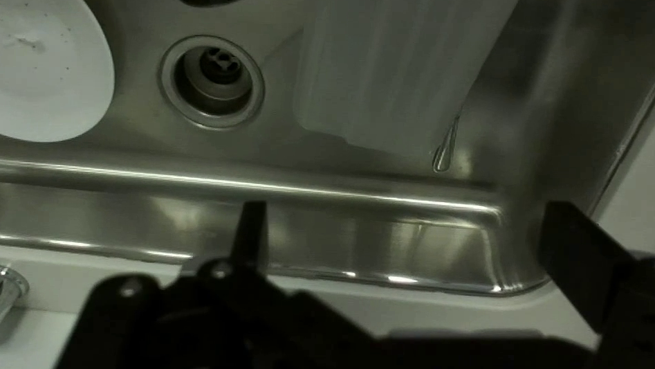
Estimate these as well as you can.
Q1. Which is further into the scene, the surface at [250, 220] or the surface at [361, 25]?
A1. The surface at [361, 25].

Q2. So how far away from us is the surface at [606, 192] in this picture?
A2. About 18.1 inches.

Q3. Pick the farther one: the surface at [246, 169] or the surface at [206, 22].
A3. The surface at [246, 169].

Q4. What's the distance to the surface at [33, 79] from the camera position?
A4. About 20.8 inches.

